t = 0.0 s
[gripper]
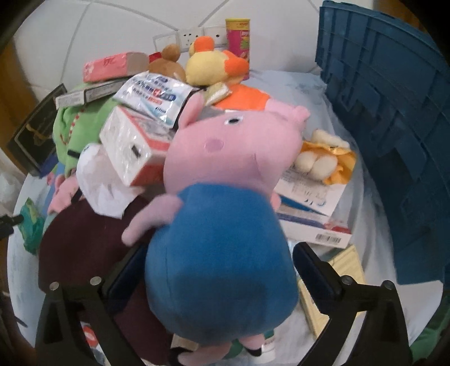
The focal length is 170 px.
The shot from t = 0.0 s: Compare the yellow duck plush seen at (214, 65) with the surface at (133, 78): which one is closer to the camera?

surface at (133, 78)

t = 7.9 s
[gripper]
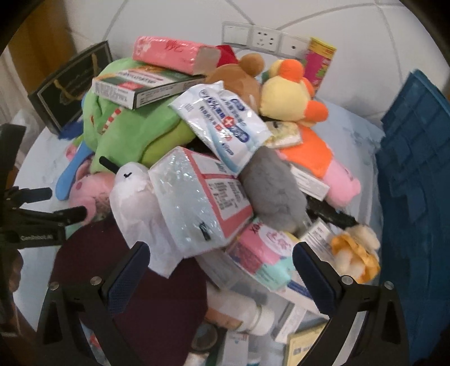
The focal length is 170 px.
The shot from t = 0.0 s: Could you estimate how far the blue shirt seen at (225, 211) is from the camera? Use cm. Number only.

8.7

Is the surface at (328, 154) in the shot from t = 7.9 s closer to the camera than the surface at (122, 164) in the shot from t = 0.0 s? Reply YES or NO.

NO

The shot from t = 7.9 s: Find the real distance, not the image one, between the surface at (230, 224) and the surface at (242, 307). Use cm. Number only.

11.5

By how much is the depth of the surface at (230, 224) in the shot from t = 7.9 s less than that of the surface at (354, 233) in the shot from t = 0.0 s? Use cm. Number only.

5.9

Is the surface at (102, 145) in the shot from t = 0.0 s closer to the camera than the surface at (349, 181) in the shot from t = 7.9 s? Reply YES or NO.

YES

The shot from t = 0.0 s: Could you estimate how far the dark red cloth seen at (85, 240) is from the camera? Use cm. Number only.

13.7

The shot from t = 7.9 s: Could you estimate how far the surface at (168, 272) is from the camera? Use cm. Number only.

14.7

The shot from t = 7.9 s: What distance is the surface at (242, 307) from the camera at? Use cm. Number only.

17.1

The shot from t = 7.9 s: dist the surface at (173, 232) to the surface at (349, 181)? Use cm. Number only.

27.2

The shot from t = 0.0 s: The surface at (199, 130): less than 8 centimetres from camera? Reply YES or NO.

NO

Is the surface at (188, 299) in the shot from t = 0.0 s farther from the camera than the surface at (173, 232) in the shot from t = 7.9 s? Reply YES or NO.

NO

